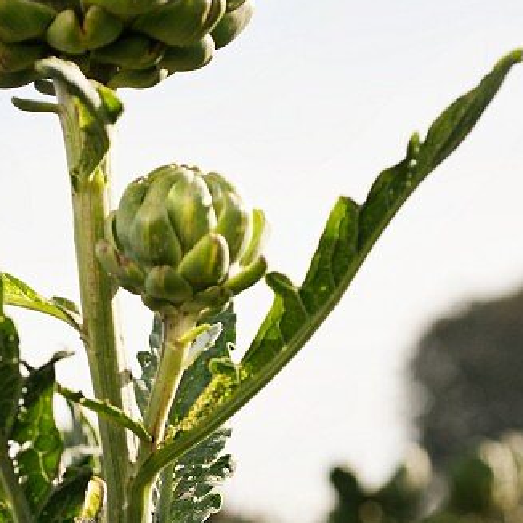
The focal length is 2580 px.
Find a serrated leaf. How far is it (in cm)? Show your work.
Location: (328, 270)
Endpoints: (154, 472), (515, 52)
Size in pixels = √((515 - 154)² + (472 - 52)²) = 554 px
Physical size ≈ 14.3 cm
Depth = focal length · physical size / size in pixels = 2580 · 14.3 / 554 = 66.6 cm
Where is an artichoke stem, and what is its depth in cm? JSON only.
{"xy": [100, 316], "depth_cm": 69.6}
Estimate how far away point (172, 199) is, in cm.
66.0
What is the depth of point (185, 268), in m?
0.664
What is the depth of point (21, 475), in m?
0.666
